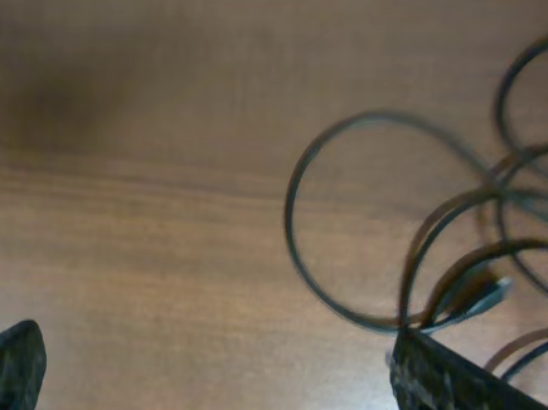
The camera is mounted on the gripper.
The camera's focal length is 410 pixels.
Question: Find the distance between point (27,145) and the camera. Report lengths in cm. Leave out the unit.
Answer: 34.5

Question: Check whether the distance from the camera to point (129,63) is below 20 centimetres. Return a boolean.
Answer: false

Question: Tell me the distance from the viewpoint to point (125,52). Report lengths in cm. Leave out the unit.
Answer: 36.3

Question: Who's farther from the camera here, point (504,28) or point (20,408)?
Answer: point (504,28)

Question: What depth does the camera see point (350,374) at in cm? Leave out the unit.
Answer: 32.6

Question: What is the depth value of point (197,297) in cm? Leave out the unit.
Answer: 33.0

